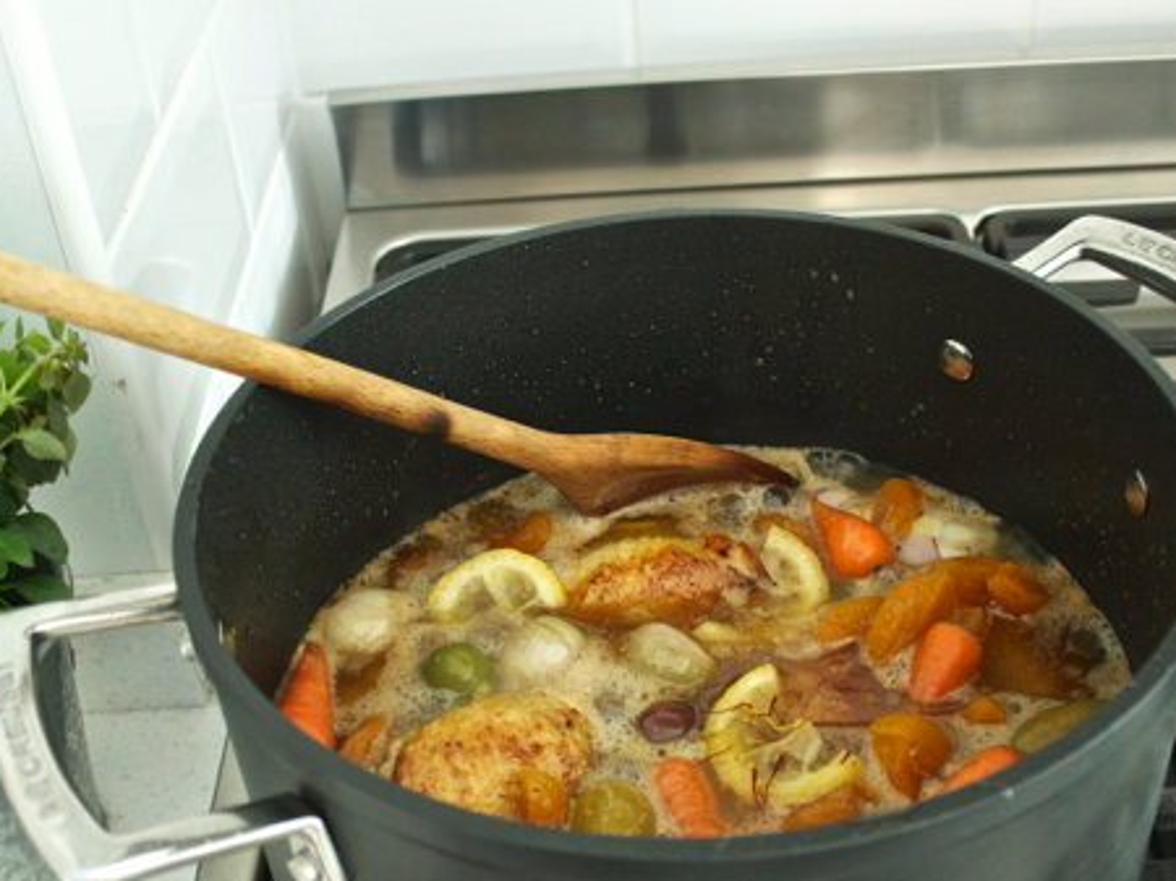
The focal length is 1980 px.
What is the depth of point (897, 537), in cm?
66.5
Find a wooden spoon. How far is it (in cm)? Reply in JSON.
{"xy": [348, 385], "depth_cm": 55.9}
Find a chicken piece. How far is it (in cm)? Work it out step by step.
Position in the image: (495, 751)
Edge pixels: (390, 772), (589, 733)
Size in the image = √((589 − 390)² + (772 − 733)²) = 203 px
Actual size ≈ 5.8 cm
Depth = focal length × actual size / size in the image = 1980 × 5.8 / 203 = 56.6 cm
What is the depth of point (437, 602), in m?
0.651
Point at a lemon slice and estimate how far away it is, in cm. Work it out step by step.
Position in the image: (769, 746)
Edge pixels: (717, 701), (824, 793)
Size in the image = √((824 − 717)² + (793 − 701)²) = 141 px
Actual size ≈ 4.2 cm
Depth = focal length × actual size / size in the image = 1980 × 4.2 / 141 = 59.0 cm
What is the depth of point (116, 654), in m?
0.669
